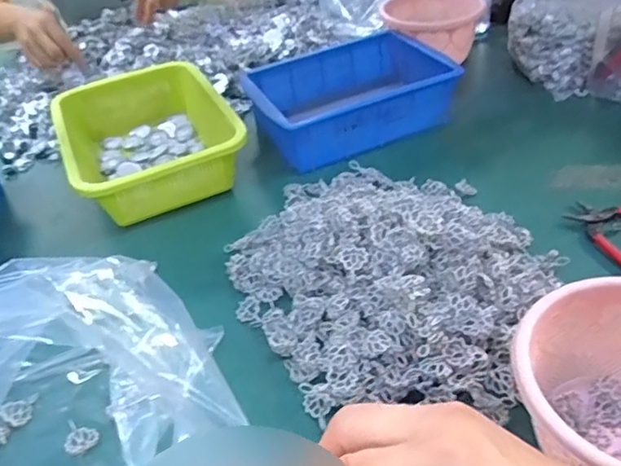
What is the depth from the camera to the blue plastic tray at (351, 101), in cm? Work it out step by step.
Opposite edges: (261, 128), (456, 63)
Real size across the line of sight ≈ 27.4 cm
Size in pixels = √((456 - 261)² + (128 - 63)²) = 206 px
Focal length ≈ 570 px
Depth = focal length · real size / size in pixels = 570 · 27.4 / 206 = 75.8 cm
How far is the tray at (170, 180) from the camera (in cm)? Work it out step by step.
Opposite edges: (67, 179), (245, 123)
Real size across the line of sight ≈ 23.9 cm
Size in pixels = √((245 - 67)² + (179 - 123)²) = 187 px
Depth = focal length · real size / size in pixels = 570 · 23.9 / 187 = 72.9 cm
